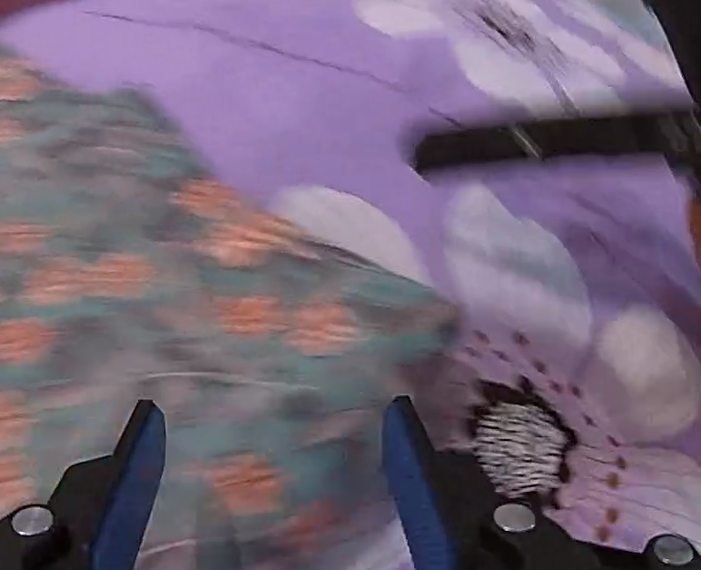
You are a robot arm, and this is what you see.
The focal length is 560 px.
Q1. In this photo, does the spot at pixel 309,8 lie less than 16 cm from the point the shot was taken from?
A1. No.

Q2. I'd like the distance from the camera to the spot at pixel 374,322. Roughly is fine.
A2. 17 cm.

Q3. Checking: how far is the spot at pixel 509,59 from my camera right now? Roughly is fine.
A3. 34 cm.

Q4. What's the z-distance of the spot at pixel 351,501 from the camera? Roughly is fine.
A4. 16 cm.

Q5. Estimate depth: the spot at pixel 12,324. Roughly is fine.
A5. 16 cm.

